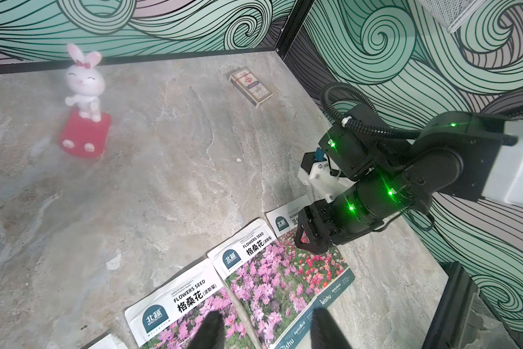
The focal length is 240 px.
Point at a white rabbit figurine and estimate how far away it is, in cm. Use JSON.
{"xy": [84, 80], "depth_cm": 30.4}
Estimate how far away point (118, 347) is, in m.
0.259
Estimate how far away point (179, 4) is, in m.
0.462
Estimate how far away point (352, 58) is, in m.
0.612
